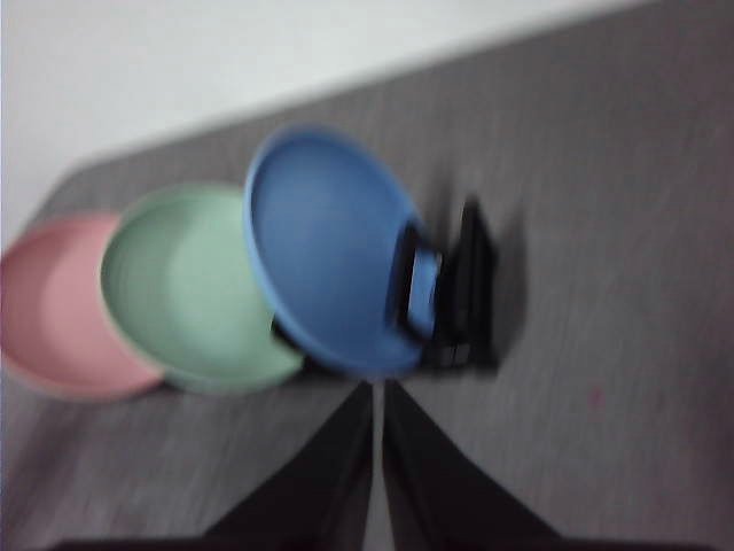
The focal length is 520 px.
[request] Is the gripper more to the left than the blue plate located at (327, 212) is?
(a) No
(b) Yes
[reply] a
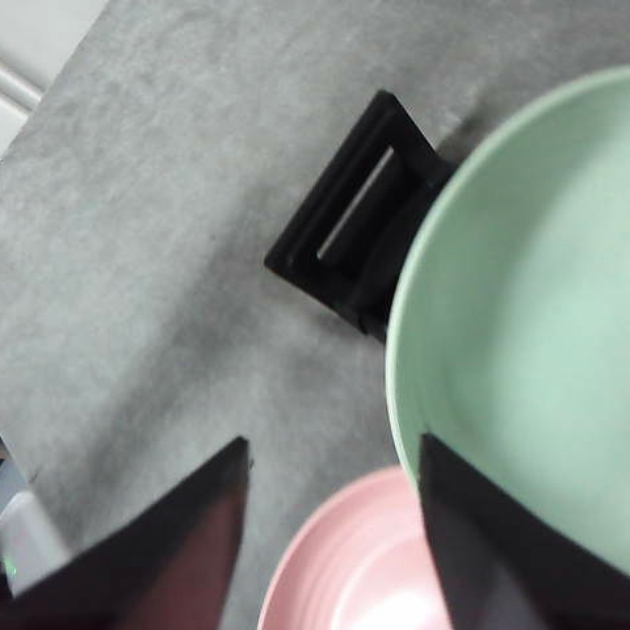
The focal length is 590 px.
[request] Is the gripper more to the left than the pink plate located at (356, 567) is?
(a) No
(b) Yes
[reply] b
